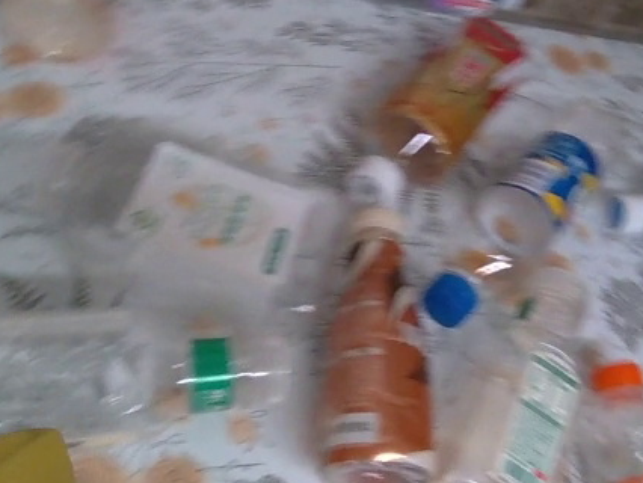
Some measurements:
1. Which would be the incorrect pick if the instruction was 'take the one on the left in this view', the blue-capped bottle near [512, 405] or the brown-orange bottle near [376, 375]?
the blue-capped bottle
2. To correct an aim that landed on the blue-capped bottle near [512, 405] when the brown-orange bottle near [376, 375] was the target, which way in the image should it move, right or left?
left
